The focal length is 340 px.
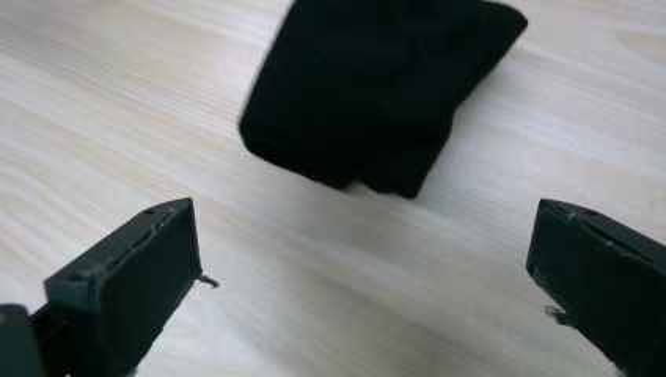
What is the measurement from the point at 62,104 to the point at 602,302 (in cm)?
23.7

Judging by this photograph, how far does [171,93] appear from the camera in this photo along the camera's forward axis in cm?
17.3

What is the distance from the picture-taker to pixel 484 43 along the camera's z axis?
4.69 inches

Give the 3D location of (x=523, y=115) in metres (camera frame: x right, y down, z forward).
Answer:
(0.083, -0.032, 0.147)

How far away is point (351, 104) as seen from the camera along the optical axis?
0.101 metres

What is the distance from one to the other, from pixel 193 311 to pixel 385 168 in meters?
0.096

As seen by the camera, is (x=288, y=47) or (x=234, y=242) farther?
(x=234, y=242)

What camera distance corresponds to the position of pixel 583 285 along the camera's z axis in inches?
2.81

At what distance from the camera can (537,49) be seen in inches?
6.13

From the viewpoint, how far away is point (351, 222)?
14.1 centimetres

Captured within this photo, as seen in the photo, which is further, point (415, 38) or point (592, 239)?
point (415, 38)

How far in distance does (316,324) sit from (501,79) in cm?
13.3

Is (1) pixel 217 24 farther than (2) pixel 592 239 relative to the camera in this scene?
Yes

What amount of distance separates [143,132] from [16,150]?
0.070 meters

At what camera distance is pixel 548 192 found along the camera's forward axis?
13.5 centimetres

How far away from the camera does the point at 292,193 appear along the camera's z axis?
14.8cm

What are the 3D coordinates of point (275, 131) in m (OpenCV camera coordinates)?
(-0.016, -0.017, 0.098)

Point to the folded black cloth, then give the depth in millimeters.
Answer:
[385,87], 106 millimeters
